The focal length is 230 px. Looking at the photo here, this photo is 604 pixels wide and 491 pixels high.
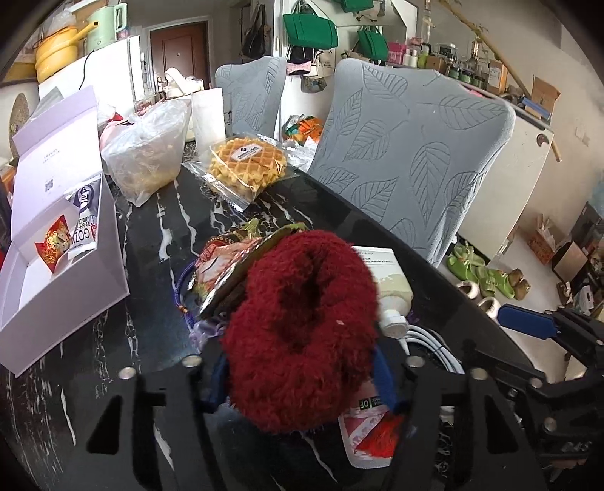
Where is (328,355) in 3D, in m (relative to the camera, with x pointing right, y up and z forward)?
(0.010, -0.037, 0.079)

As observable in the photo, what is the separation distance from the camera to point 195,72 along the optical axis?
2500 mm

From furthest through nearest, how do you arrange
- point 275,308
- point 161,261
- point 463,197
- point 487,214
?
point 487,214, point 463,197, point 161,261, point 275,308

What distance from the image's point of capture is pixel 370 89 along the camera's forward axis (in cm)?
41.9

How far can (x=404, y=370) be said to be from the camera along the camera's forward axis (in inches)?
2.81

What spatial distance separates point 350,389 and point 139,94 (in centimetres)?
115.7

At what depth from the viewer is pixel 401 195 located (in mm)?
420

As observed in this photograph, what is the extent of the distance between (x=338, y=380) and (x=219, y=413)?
0.295 feet

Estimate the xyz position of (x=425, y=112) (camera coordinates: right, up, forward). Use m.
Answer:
(0.251, 0.288, 0.352)

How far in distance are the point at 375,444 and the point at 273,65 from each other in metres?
0.69

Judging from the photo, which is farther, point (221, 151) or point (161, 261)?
point (221, 151)

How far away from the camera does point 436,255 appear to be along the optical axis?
0.40 meters

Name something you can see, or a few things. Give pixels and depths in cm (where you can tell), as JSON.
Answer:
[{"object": "clear plastic bag", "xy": [147, 158]}, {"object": "waffle bag", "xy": [245, 166], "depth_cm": 23.3}, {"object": "black marble table", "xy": [158, 227], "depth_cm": 23.4}, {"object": "open lilac box", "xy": [56, 272]}, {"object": "red-white pouch", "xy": [373, 434], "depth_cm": 9.8}]

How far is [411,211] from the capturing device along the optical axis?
1.340ft

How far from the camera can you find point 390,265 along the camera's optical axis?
18.2 cm

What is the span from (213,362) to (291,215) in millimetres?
193

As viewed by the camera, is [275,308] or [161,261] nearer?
[275,308]

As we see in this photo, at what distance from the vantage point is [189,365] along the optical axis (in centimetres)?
7.2
